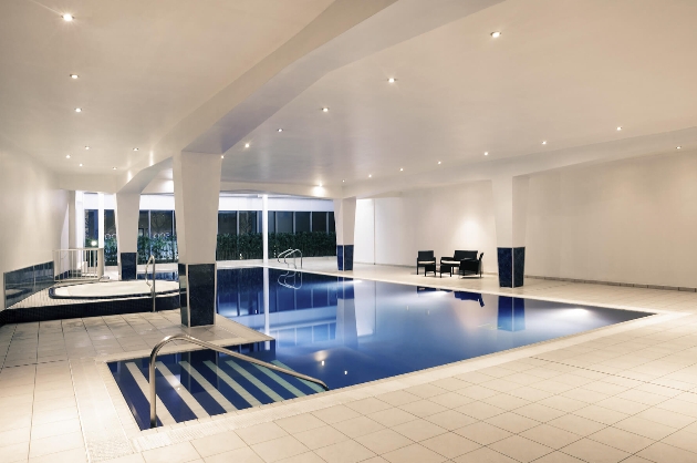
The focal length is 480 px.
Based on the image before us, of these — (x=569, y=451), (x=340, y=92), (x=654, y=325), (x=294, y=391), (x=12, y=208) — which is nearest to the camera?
(x=569, y=451)

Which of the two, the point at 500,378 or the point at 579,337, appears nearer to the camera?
the point at 500,378

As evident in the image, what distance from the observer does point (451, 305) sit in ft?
33.6

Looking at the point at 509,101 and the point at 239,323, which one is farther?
the point at 239,323

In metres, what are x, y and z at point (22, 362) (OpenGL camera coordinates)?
(-3.93, -1.58, -5.73)

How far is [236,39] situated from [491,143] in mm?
7032

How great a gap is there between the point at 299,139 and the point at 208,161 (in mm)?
2131

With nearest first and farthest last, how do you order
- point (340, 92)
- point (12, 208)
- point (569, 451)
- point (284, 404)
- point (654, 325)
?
point (569, 451) < point (284, 404) < point (340, 92) < point (654, 325) < point (12, 208)

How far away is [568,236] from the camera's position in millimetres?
13258

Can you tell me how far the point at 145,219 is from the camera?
22.8 metres

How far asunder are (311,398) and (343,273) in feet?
43.9

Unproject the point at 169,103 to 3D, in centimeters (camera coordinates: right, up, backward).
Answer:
(-238, 170, -634)

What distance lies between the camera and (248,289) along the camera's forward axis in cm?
1394

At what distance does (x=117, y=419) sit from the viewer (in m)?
3.96

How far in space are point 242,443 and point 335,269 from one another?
52.3 ft

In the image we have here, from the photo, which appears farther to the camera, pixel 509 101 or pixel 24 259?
pixel 24 259

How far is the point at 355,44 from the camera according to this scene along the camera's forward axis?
3.74 metres

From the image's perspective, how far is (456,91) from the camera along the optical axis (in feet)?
20.4

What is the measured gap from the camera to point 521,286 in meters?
12.6

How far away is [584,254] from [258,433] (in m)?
11.8

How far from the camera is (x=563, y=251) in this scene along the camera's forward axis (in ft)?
44.0

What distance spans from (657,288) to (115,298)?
12083mm

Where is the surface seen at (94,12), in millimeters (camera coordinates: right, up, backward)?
(-2006, 1726, -3758)
